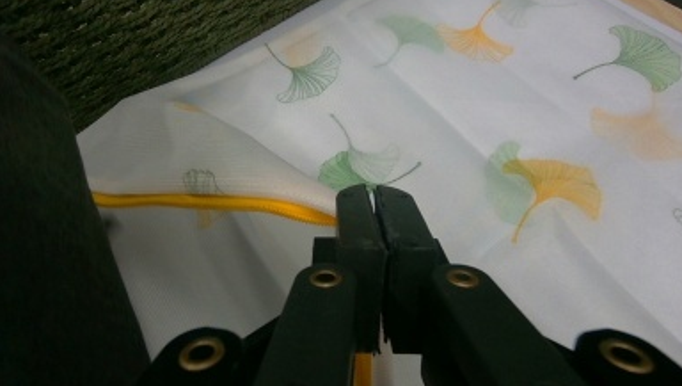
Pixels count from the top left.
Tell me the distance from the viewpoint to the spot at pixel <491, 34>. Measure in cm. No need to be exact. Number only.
28
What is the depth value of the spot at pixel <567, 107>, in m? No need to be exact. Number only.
0.24
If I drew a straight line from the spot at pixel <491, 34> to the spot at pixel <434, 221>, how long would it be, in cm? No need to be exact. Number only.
15
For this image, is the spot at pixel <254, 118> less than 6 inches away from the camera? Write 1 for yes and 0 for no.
0
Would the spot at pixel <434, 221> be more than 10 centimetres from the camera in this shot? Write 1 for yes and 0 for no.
1
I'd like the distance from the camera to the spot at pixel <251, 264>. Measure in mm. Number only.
203
